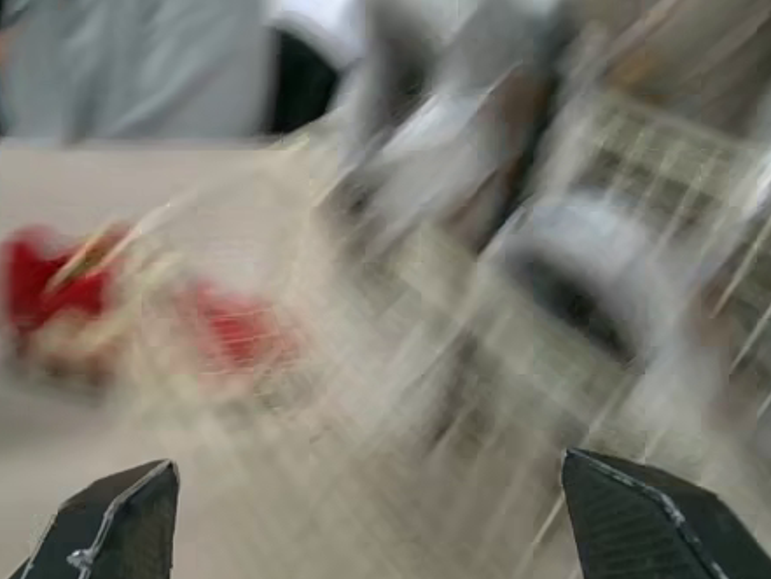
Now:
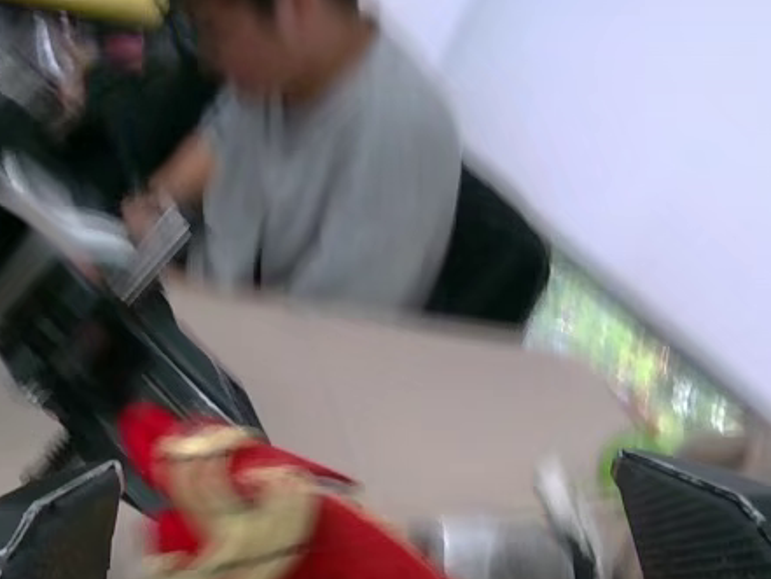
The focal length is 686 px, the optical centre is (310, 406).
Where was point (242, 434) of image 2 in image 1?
moved
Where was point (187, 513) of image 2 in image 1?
moved
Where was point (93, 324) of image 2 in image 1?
moved
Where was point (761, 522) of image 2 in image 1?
on the gripper
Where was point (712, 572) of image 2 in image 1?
on the gripper
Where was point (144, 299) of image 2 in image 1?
moved
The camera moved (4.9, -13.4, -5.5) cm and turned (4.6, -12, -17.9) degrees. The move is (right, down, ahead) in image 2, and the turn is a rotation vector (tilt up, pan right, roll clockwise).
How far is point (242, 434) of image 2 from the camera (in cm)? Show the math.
In image 1: it moved, so can't triangulate
Estimated depth ≈ 14.9 cm
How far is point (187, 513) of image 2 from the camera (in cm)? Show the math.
In image 1: it moved, so can't triangulate
Estimated depth ≈ 13.5 cm
